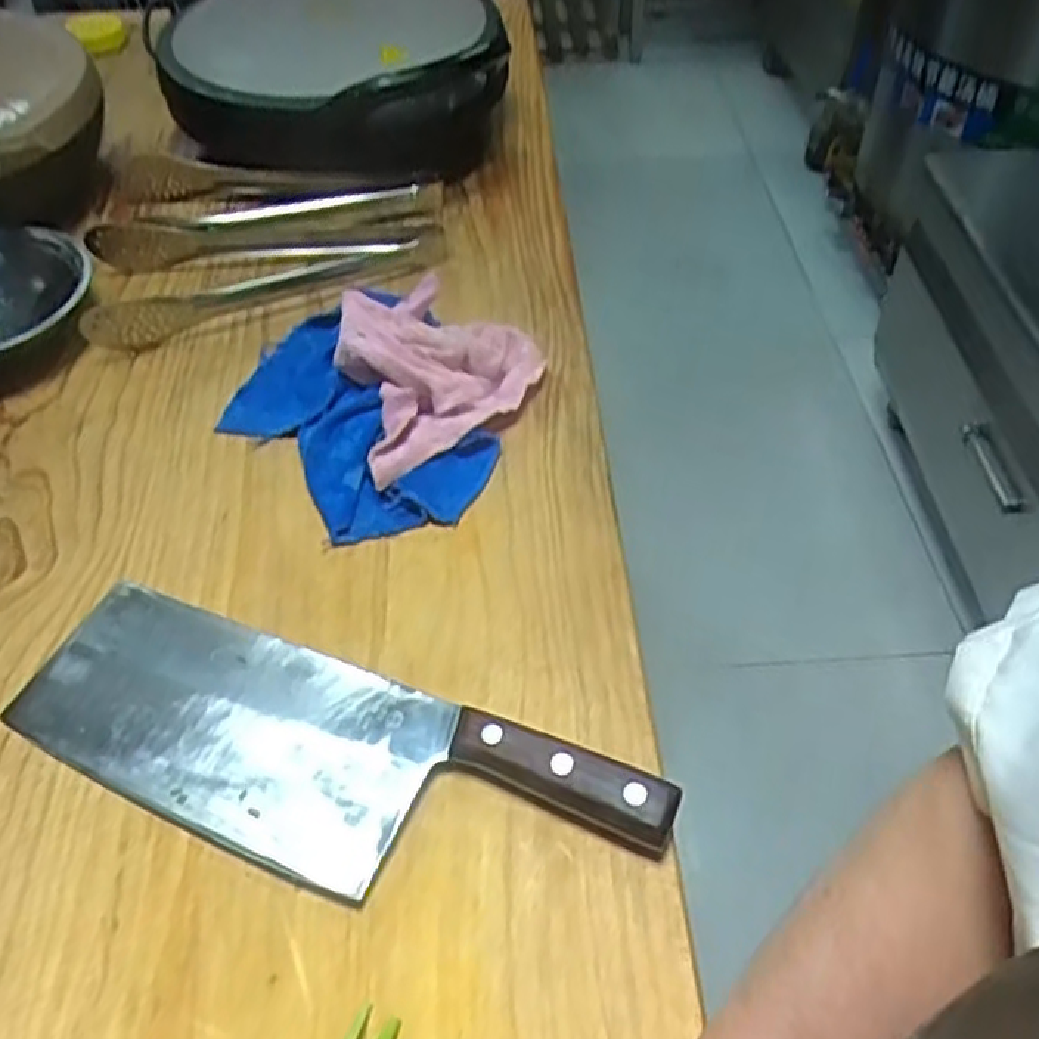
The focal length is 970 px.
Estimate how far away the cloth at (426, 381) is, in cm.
65.3
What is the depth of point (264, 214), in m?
0.79
